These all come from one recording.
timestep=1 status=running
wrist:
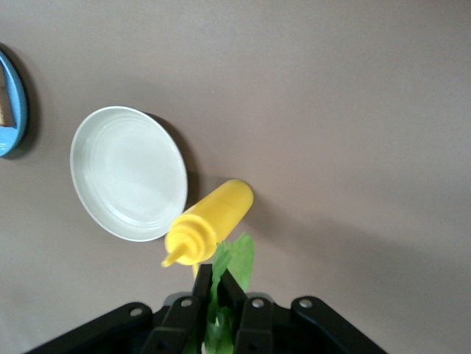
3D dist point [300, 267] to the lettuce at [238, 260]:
10 inches
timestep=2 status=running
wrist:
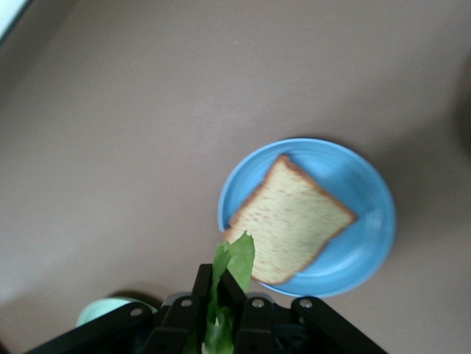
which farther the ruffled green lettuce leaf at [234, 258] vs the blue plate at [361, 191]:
The blue plate
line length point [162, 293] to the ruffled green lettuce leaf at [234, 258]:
14 inches
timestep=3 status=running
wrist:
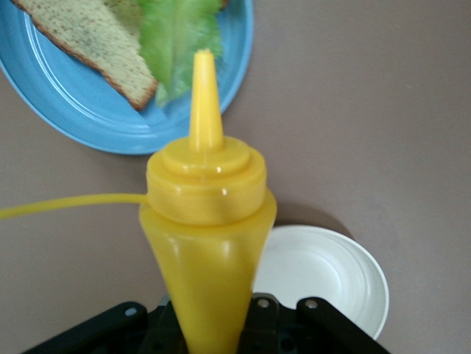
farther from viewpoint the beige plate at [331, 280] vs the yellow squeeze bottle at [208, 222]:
The beige plate
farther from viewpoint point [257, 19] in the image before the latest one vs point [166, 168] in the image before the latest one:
Point [166, 168] in the image before the latest one
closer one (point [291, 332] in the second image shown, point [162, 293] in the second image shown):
Point [291, 332] in the second image shown
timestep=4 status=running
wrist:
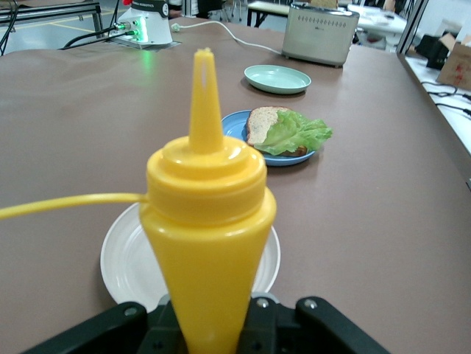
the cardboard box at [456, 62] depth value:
42 inches
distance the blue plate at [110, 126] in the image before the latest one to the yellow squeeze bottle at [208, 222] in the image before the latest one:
7 inches
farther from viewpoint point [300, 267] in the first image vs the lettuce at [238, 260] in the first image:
Point [300, 267] in the first image
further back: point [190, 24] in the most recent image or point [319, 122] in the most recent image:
Point [190, 24] in the most recent image
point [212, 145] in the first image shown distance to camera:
15 inches
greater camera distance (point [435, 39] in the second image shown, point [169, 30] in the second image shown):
Point [169, 30] in the second image shown
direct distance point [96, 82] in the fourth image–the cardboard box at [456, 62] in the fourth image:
49 inches
